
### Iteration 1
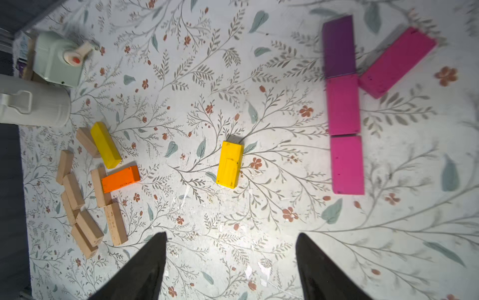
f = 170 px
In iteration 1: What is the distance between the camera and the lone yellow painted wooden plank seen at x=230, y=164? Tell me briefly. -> Around 9.4 inches.

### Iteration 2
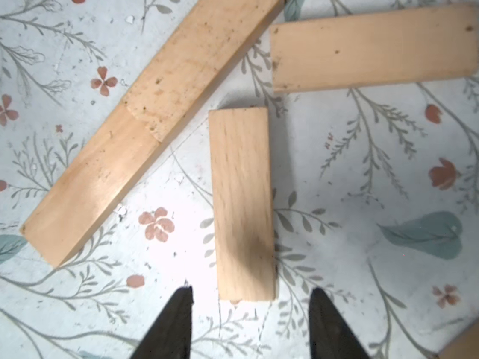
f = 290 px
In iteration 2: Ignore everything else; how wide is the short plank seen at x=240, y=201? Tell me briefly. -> 1.0 inches or so.
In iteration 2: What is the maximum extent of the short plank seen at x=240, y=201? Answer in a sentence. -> It's 2.9 inches long.
